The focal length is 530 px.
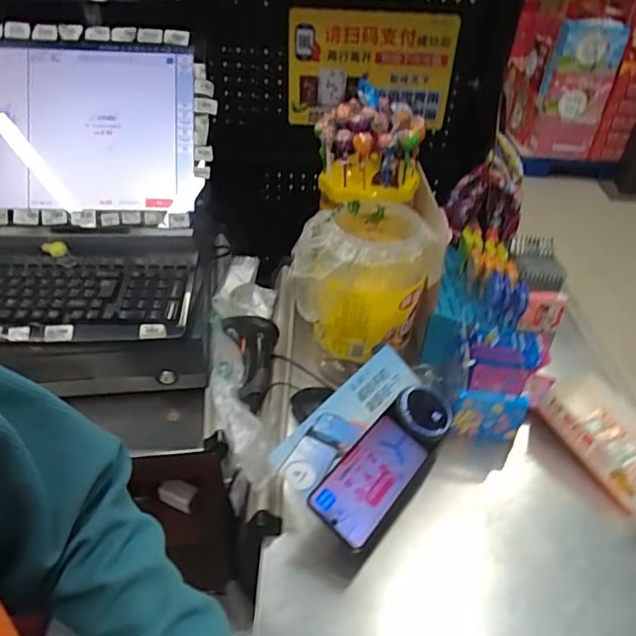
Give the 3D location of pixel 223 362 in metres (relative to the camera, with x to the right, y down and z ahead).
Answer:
(-0.134, 0.063, 0.754)

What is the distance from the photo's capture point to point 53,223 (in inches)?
29.28

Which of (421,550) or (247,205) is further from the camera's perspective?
(247,205)

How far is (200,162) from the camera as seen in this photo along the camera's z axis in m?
0.765

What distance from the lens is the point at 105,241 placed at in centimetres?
78.8

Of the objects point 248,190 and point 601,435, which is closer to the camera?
point 601,435

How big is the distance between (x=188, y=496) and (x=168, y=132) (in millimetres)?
543

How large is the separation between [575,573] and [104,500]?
1.623 feet

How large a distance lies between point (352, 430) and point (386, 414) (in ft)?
0.166

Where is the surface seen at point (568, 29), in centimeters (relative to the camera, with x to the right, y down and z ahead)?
(112.7, -130.1, 240.7)

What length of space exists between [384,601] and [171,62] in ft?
2.456

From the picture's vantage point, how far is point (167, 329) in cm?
66.8

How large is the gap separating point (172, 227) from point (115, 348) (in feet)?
0.616

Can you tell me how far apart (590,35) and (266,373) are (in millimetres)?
2475

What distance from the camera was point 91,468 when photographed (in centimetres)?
34.9

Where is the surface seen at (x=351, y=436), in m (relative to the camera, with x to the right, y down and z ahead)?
(0.038, 0.137, 0.617)

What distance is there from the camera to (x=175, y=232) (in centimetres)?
75.7

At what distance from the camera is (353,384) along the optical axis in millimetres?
663

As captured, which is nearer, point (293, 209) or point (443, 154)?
point (443, 154)

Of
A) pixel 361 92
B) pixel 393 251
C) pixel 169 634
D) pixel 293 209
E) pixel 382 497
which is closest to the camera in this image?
pixel 169 634

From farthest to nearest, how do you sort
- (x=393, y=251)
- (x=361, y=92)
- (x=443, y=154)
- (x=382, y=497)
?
(x=443, y=154), (x=361, y=92), (x=393, y=251), (x=382, y=497)

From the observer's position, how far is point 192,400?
2.480 feet

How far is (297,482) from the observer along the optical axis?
561 millimetres
